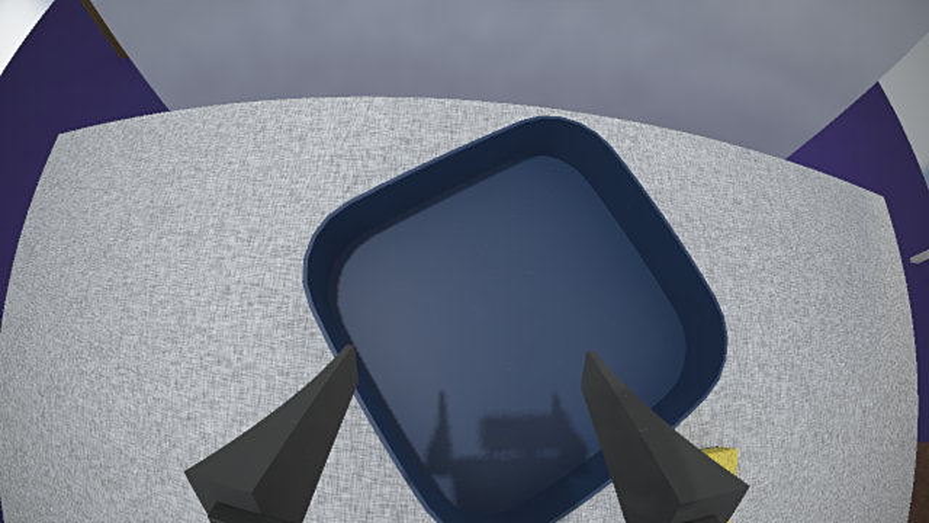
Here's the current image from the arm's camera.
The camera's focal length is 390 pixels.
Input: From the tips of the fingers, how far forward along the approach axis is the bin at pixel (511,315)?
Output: 19.9 cm.
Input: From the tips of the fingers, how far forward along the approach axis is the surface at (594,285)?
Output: 22.3 cm.
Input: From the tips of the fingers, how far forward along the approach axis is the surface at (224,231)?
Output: 22.0 cm.
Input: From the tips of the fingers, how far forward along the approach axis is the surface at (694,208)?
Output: 29.3 cm.
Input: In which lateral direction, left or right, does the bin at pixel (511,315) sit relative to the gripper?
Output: Right.
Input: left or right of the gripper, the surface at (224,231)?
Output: Left.
